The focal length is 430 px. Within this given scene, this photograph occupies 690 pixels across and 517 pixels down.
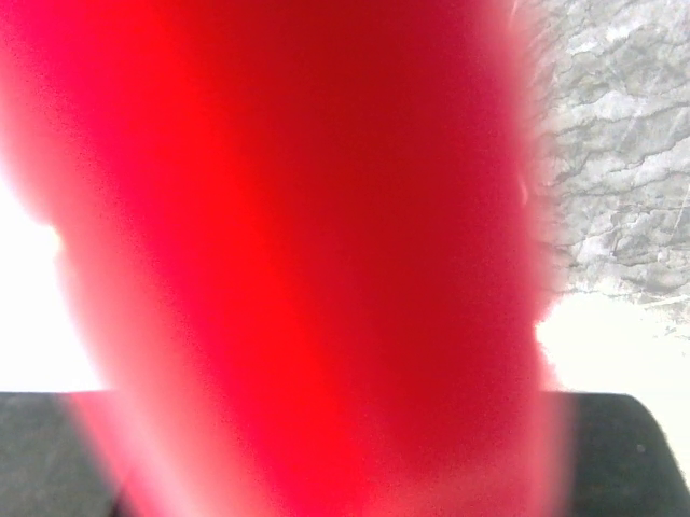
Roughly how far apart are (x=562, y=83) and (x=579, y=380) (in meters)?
0.128

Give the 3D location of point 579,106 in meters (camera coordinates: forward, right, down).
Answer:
(0.172, 0.092, -0.062)

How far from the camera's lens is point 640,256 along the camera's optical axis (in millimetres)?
162

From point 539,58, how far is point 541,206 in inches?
2.50

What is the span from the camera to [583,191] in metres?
0.174

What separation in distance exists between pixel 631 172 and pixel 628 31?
0.052 m

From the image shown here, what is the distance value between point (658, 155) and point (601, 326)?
2.77 inches

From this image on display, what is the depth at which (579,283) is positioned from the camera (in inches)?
7.07

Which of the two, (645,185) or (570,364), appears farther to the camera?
(570,364)

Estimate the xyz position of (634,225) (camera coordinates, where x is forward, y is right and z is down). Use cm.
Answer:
(16.2, 10.9, -1.2)

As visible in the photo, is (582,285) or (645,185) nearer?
(645,185)

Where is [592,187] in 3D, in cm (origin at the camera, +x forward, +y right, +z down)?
(17.2, 9.8, -2.8)

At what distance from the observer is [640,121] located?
0.157 metres

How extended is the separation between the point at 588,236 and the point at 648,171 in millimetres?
32

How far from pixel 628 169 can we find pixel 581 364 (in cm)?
8.3

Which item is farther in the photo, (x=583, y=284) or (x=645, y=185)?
(x=583, y=284)

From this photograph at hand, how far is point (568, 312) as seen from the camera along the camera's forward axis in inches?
7.26

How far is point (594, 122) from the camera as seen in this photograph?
0.553 feet

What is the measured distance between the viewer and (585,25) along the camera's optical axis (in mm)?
167

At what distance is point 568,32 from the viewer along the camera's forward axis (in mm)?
172

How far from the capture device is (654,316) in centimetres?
16.1
